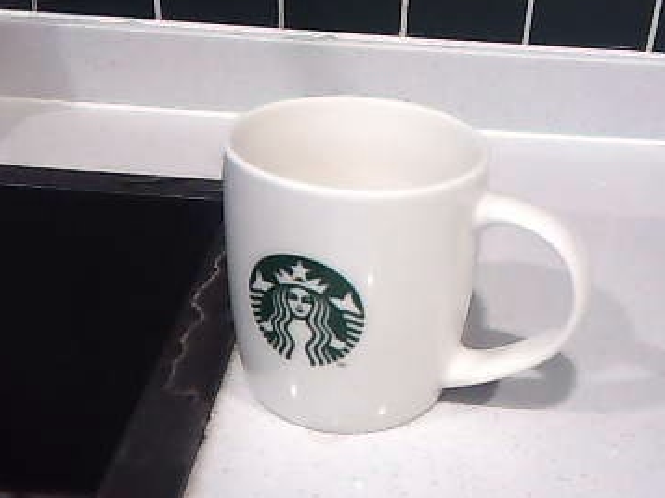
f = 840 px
Estimate the distance from the camera to the point at x=374, y=337. Answer in cm.
Around 26cm.

Depth of the point at x=342, y=485 from the viewer? Answer in cm.
Around 26cm.

Please compare the point at x=426, y=303 and the point at x=498, y=84 and say which is nearer to the camera.
The point at x=426, y=303.

How far away does the point at x=197, y=117 sit from the point where this was shot? Answer in cm.
Around 55cm.

